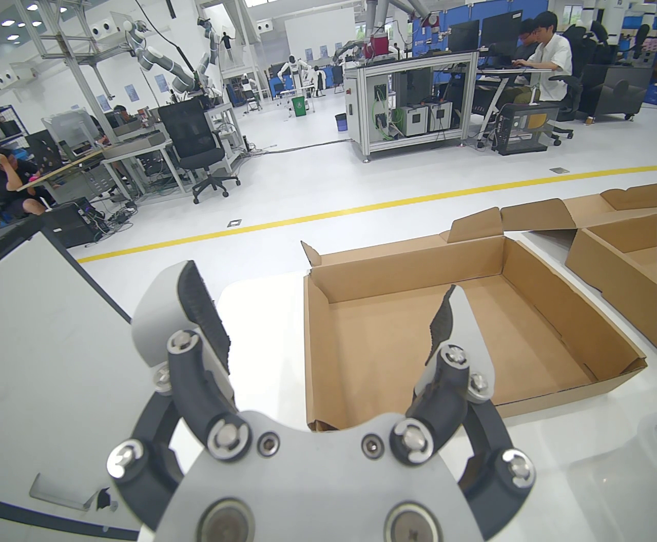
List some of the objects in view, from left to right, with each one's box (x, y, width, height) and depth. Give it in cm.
1. black computer tower: [42, 198, 63, 50]; 244.9 cm
2. black office chair: [159, 98, 82, 106]; 287.5 cm
3. black office chair: [243, 90, 19, 24]; 627.5 cm
4. white desk: [279, 85, 36, 33]; 615.5 cm
5. green trash bin: [292, 96, 14, 21]; 565.8 cm
6. open cardboard box: [302, 235, 344, 195]; 38.2 cm
7. blue trash bin: [335, 113, 12, 19]; 434.3 cm
8. black computer monitor: [448, 20, 31, 32]; 255.5 cm
9. white desk: [477, 67, 75, 75]; 235.4 cm
10. black computer monitor: [480, 10, 43, 46]; 210.9 cm
11. black computer tower: [493, 102, 66, 54]; 235.8 cm

